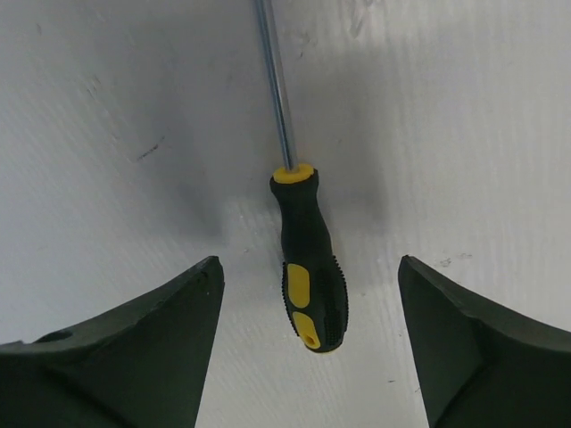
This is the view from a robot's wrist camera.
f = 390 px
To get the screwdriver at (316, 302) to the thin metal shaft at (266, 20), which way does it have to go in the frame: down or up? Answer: up
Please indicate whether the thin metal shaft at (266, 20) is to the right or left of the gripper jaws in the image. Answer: left
